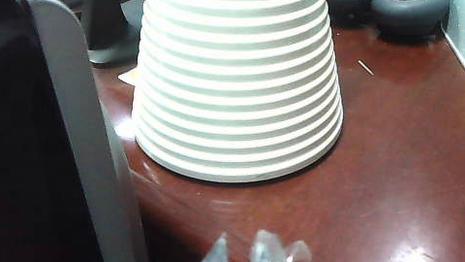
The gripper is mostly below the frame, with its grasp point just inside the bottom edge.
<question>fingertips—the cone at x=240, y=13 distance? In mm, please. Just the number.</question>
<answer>185</answer>
